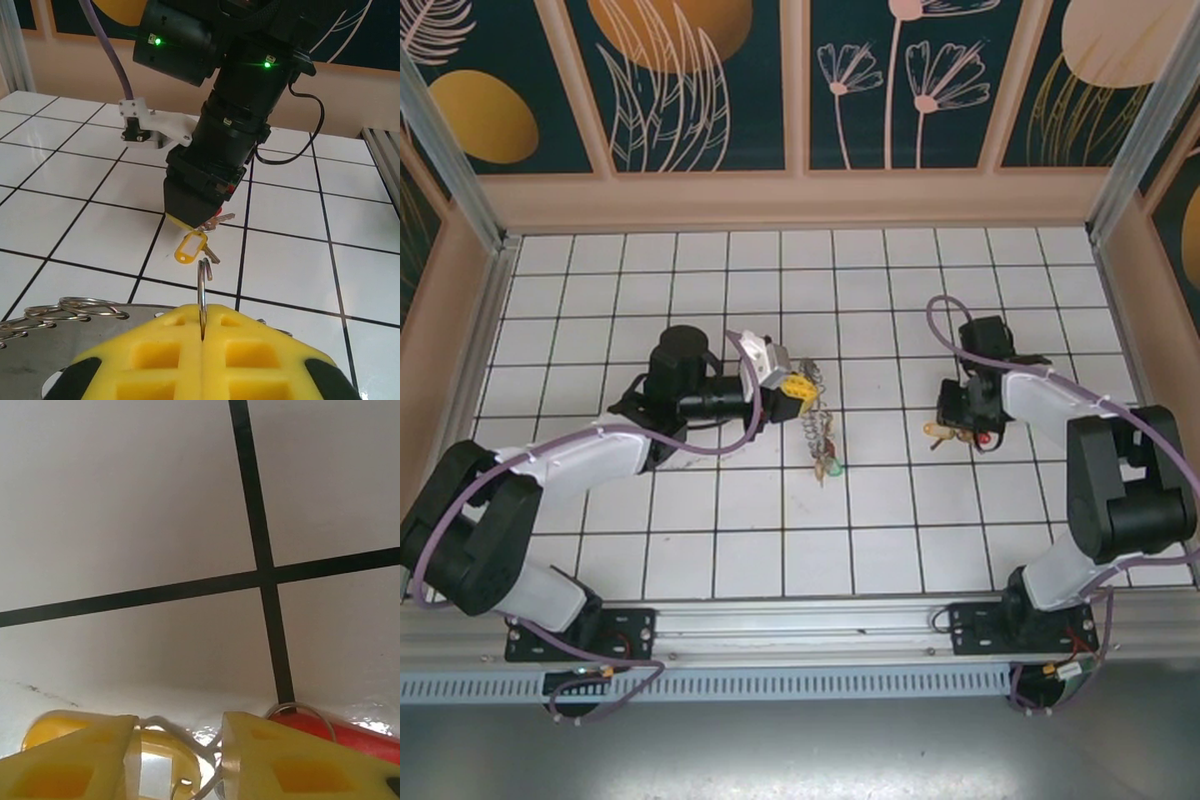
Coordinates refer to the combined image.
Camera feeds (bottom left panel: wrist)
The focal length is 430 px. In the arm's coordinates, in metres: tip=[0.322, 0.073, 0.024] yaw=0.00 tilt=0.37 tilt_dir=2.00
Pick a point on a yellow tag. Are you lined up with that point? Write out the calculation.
Yellow tag: pixel (170, 773)
Where the gripper would land: (189, 706)
Gap right in the picture ≈ -0.005 m
Gap up in the picture ≈ -0.019 m
Picture right, in the arm's axes = (cos(yaw), sin(yaw)) = (cos(0.00), sin(0.00)) = (1.000, 0.000)
Picture up, in the arm's axes = (-sin(yaw), cos(yaw)) = (0.000, 1.000)
Move = gap right × picture right + gap up × picture up = -0.005 × (1.000, 0.000) + (-0.019) × (0.000, 1.000) = (-0.005, -0.019) m
New position = tip + move = (0.322, 0.073) + (-0.005, -0.019) = (0.317, 0.054) m
Distance to move = √((-0.005)² + (-0.019)²) = 0.01965 m
Lined up (within 0.02 m)? 0.01965 < 0.02, so yes
